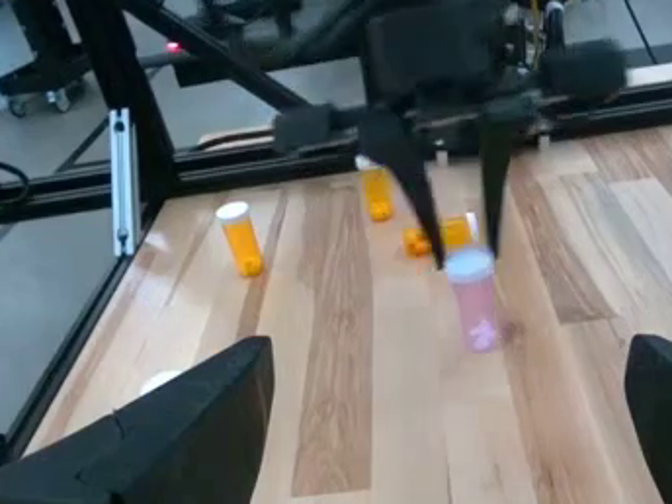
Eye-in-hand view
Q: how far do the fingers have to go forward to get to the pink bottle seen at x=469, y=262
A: 9.6 in
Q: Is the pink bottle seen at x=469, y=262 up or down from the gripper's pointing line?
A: Down
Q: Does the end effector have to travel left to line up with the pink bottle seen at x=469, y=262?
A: No
